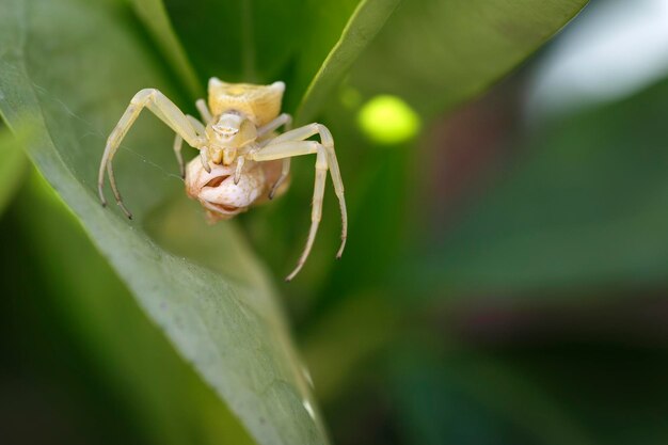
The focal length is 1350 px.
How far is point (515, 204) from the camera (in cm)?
11.0
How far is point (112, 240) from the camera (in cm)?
6.4
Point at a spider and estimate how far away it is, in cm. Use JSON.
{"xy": [236, 152], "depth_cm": 9.0}
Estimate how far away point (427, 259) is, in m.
0.11
